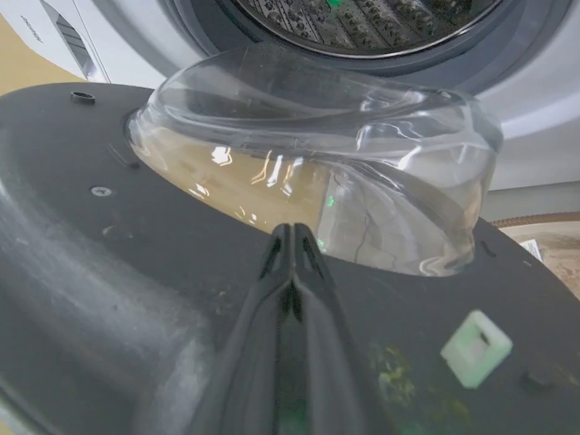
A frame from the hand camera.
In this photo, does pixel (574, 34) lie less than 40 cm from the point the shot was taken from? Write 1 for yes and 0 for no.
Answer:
1
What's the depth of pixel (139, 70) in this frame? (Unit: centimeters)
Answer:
roughly 37.8 cm
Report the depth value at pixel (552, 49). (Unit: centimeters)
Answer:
roughly 24.2 cm
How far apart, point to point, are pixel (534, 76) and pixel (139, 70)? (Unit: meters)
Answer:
roughly 0.435 m
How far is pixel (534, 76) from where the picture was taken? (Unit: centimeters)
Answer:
roughly 27.5 cm
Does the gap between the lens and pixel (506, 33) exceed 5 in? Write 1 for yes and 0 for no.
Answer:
1
